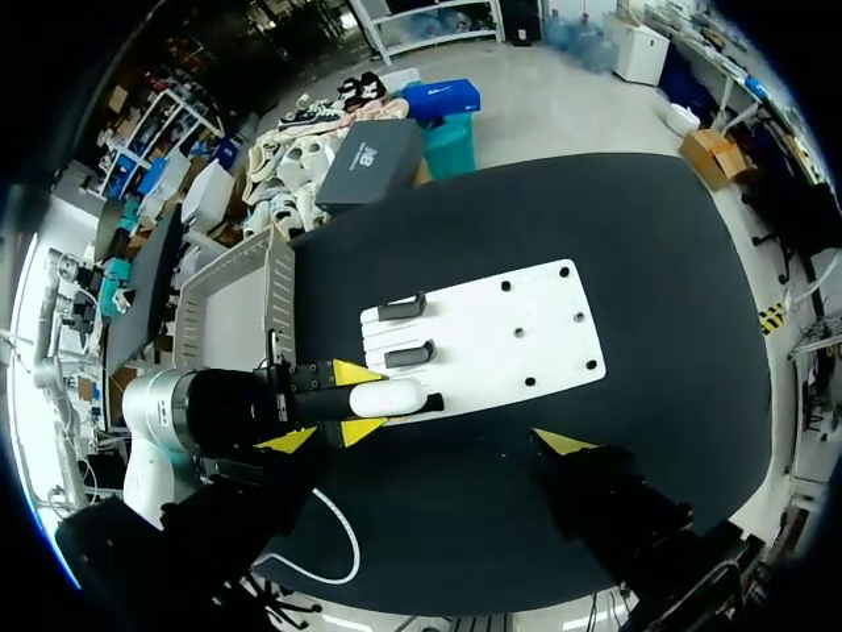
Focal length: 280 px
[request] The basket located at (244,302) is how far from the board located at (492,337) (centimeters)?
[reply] Roughly 48.0 centimeters in a straight line.
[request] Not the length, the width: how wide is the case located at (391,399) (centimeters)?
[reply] I'd put it at 2.3 centimeters.
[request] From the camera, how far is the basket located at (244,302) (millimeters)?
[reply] Estimated at 476 millimeters.
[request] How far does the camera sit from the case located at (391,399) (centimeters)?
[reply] About 16.8 centimeters from the camera.
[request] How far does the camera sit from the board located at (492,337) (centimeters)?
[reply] That's 33.0 centimeters.
